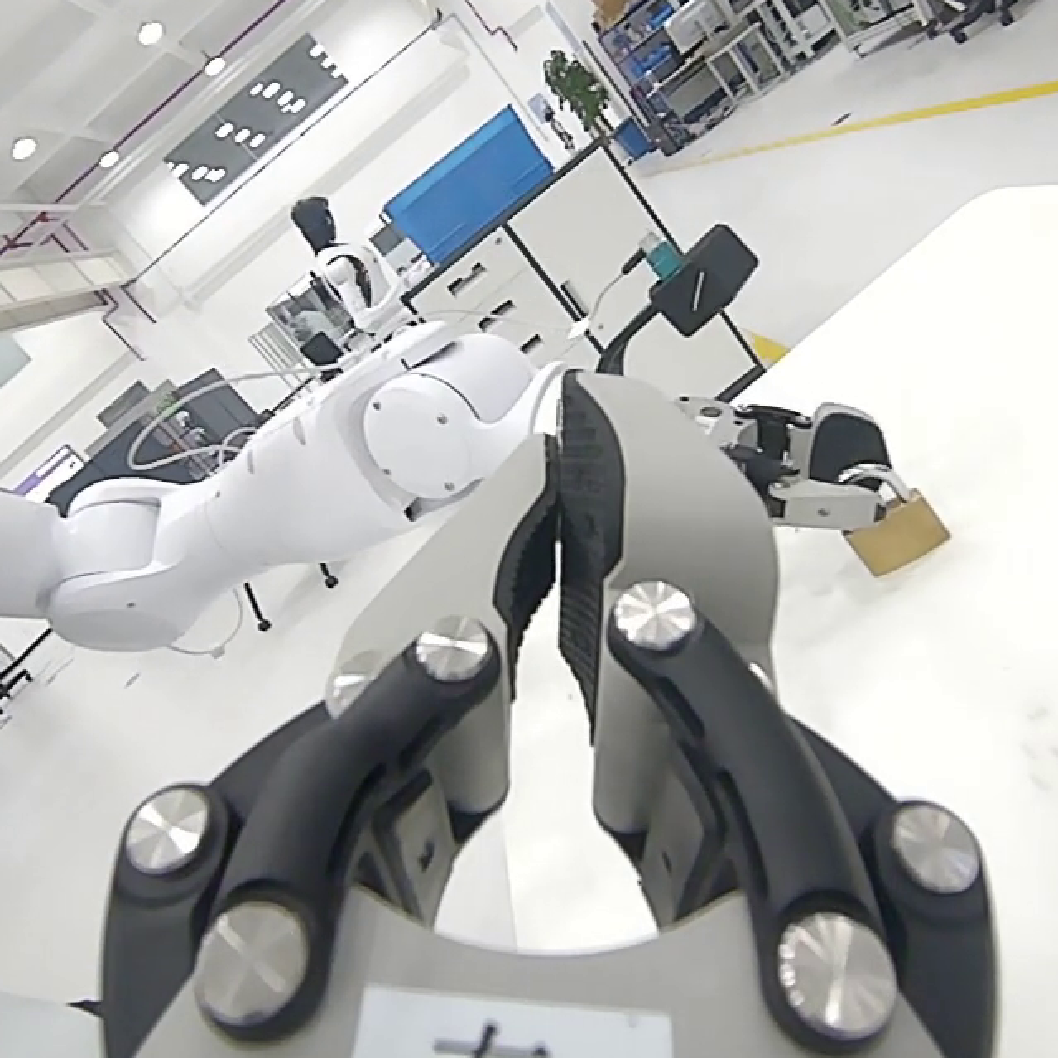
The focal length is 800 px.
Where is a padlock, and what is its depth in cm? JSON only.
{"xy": [904, 532], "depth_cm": 41.1}
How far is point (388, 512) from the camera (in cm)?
49.0
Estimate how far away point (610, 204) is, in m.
1.77
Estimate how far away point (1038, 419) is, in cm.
43.0
